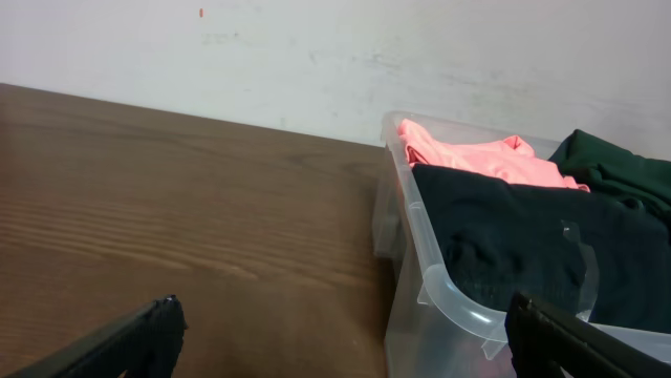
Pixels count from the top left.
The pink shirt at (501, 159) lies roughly 28.0 cm from the fingertips.
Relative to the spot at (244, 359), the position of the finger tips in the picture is higher.
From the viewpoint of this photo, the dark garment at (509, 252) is 20.2 cm away.
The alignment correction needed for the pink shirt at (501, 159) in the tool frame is 15.5 cm right and 4.3 cm down.
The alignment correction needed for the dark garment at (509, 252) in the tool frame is 10.3 cm right and 5.1 cm down.
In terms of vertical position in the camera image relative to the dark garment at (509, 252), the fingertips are further down.
